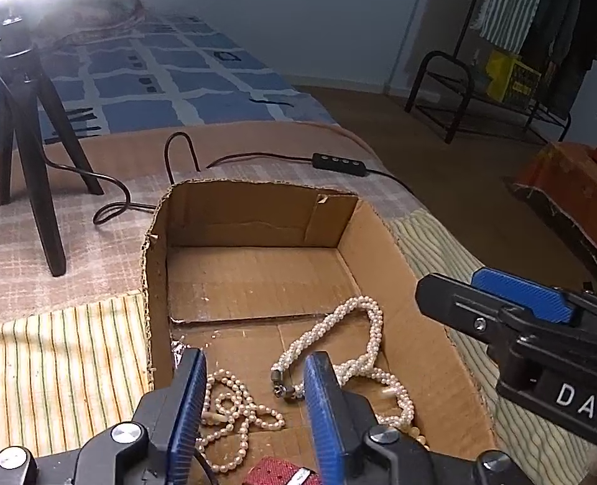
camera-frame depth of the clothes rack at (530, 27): It's roughly 157.3 cm from the lens.
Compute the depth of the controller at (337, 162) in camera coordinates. Roughly 46.9 cm from the viewpoint.
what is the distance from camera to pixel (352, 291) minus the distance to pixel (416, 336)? Something like 6.1 cm.
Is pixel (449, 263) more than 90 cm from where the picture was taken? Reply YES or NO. NO.
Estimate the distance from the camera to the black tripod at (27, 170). I'd say 22.9 cm.
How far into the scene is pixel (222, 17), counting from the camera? 135.8 cm, roughly.
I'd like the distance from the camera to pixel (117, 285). Approximately 26.3 cm.
